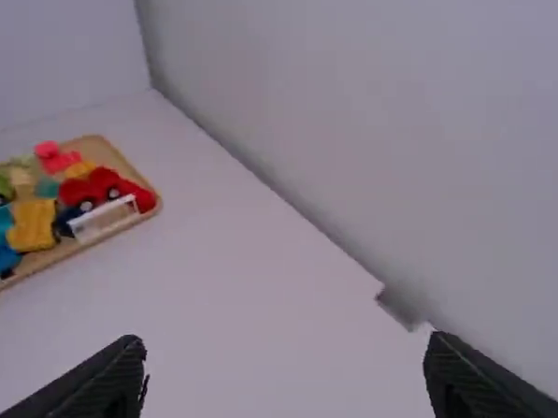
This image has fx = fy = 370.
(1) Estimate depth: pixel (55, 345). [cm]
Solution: 43.2 cm
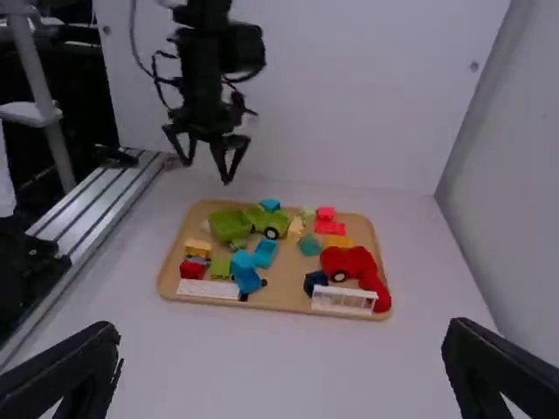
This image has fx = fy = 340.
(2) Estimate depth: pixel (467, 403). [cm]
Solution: 8.4 cm
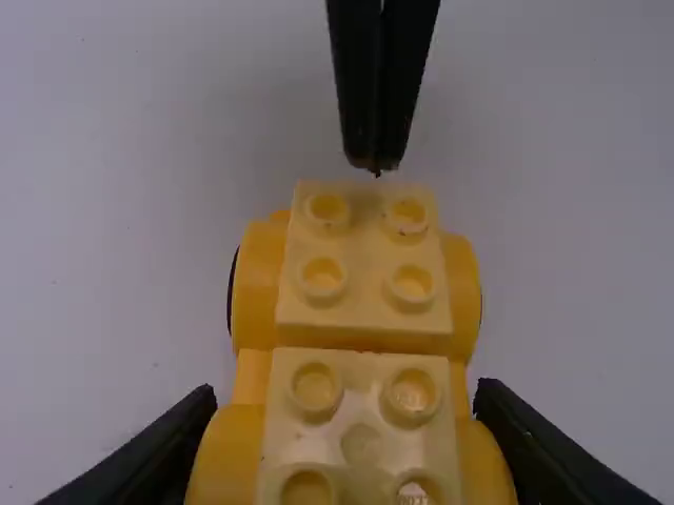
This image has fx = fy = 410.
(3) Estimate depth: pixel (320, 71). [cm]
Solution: 19.3 cm
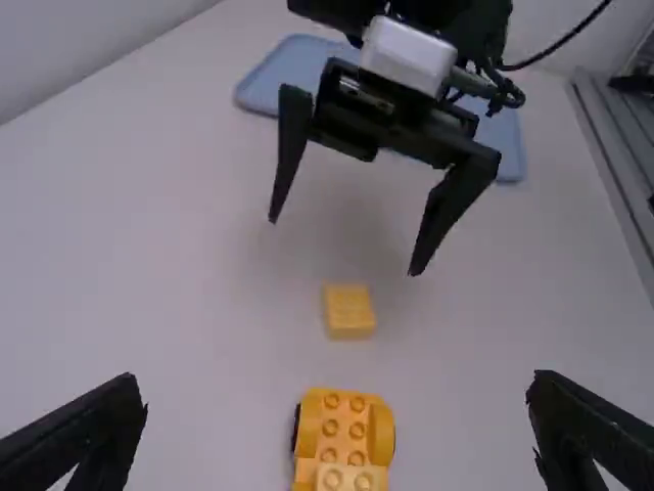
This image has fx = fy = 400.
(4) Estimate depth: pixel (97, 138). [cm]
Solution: 41.6 cm
